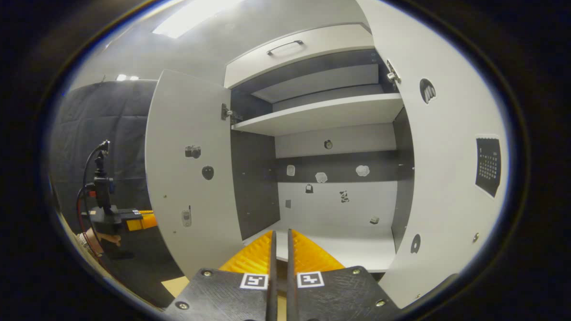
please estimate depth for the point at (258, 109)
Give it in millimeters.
595 mm.
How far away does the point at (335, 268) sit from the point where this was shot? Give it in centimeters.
7.1 cm.
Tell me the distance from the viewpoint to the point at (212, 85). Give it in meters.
0.411 m.
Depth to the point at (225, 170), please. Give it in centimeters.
45.3 cm.
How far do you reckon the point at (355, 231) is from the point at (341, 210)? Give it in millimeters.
120 mm.
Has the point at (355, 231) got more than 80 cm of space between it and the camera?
No.
